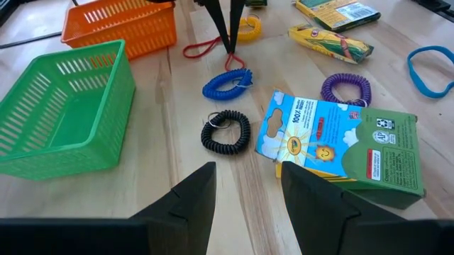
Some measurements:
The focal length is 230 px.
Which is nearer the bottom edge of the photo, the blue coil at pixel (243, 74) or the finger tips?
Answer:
The finger tips
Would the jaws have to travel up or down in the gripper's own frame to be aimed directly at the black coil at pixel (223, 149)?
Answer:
Down
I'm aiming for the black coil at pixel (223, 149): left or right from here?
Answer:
Left
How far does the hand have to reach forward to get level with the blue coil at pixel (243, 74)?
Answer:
180 mm
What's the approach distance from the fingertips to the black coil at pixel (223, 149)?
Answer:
95 mm
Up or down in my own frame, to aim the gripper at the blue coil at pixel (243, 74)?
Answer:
Up
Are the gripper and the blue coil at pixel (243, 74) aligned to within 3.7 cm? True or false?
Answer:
True
